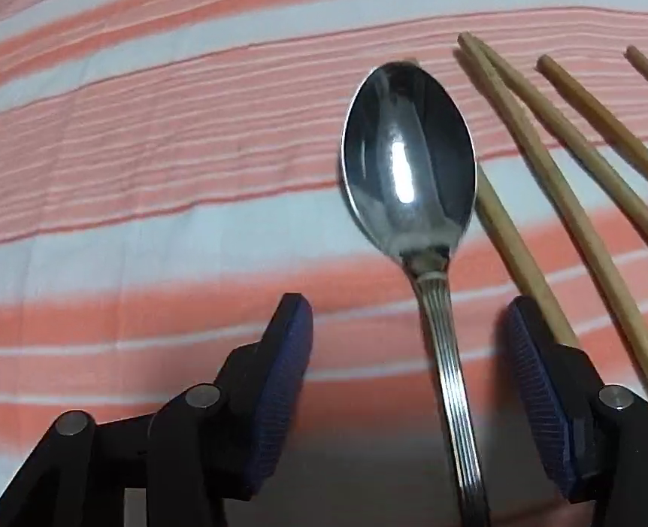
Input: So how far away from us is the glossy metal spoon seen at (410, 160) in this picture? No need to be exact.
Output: 13cm.
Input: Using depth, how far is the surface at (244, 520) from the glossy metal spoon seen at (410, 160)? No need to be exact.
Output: 11cm.
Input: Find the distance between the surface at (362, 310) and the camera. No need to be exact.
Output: 13cm.
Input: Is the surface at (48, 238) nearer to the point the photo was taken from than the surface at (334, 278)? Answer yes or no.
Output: No.
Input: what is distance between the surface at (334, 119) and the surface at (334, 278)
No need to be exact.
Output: 6cm.
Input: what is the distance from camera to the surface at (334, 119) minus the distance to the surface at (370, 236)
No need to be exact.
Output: 2cm.
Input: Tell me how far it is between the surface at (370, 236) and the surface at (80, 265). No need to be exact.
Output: 10cm.
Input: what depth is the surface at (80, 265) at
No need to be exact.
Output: 15cm.
